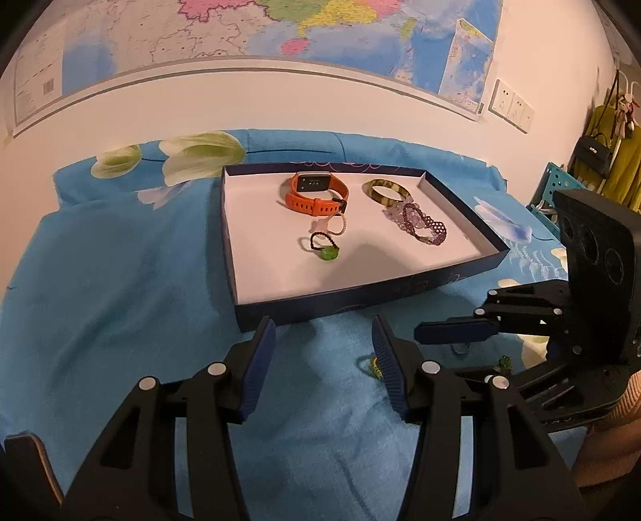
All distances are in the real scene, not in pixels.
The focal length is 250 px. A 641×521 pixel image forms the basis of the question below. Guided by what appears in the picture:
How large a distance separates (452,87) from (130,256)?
0.563m

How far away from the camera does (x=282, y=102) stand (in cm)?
29.8

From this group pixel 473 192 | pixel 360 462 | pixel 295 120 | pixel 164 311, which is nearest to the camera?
pixel 360 462

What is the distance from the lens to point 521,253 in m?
0.294

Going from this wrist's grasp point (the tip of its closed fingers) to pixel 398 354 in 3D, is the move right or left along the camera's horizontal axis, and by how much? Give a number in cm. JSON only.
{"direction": "right", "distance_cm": 2.9}

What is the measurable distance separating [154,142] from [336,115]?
276 millimetres

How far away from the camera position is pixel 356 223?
0.256m

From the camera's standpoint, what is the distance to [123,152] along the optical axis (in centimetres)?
23.5

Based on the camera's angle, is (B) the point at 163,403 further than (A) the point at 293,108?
No

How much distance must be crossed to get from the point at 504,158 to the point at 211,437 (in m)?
0.810

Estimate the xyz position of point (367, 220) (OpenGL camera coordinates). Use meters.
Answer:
(0.049, 0.041, -0.264)

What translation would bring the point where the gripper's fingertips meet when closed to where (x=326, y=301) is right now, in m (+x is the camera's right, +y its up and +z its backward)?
(0.003, 0.008, -0.023)

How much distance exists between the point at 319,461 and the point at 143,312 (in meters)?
0.148

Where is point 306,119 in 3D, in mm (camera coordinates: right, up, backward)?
(-24, 208, -328)

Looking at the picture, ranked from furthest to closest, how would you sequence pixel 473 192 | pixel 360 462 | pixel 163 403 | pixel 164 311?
pixel 473 192 > pixel 164 311 > pixel 360 462 > pixel 163 403

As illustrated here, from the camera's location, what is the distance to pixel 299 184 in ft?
0.890

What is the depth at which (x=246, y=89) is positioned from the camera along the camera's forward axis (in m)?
0.267

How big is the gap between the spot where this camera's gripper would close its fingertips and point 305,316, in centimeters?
3.2

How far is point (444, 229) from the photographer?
0.267m

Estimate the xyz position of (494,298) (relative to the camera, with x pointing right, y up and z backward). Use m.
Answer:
(0.125, -0.029, -0.145)

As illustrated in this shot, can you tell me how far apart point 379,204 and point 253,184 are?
153 mm

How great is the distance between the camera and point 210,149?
288 millimetres

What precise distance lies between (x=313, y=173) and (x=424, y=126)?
0.288 m

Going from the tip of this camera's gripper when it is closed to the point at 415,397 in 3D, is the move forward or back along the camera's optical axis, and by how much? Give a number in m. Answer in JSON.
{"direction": "back", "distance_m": 0.062}

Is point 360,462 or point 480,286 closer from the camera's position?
point 360,462

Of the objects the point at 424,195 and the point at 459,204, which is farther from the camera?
the point at 424,195

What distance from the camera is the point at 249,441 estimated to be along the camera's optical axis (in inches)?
3.98
